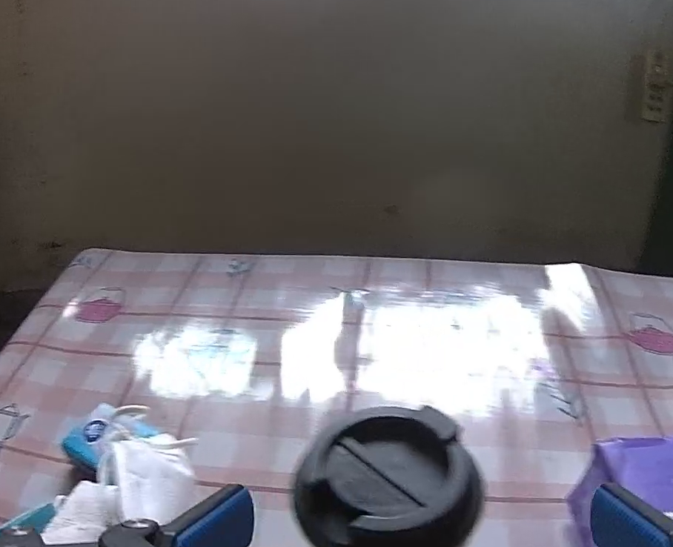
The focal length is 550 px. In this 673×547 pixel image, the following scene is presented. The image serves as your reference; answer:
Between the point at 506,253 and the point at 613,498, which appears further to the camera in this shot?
the point at 506,253

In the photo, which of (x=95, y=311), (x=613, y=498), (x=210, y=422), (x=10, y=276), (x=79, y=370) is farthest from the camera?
(x=10, y=276)

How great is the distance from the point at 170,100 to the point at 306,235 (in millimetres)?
398

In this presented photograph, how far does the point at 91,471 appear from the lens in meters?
0.340

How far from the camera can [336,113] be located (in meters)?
1.031

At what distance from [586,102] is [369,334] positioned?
0.810 meters

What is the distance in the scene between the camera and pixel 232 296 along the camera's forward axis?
0.533 metres

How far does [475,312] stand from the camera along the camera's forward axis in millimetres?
498

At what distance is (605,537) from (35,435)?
16.20 inches

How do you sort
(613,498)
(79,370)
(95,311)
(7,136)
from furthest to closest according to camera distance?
(7,136) > (95,311) > (79,370) > (613,498)

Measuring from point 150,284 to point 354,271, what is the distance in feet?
0.704

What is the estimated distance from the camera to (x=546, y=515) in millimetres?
309

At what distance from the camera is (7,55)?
92.9cm

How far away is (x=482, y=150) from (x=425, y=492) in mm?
956

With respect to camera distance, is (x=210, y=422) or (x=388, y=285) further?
(x=388, y=285)

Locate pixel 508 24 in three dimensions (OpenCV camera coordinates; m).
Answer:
(0.300, -0.482, 0.938)

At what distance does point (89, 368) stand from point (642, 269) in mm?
1176

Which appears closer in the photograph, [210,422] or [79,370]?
[210,422]

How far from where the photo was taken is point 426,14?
3.075 ft

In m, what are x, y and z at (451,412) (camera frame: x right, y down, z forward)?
(0.084, 0.102, 0.394)

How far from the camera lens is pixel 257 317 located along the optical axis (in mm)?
504

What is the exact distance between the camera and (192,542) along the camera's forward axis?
104 mm

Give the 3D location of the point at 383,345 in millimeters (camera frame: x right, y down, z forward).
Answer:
(40, 60, 465)
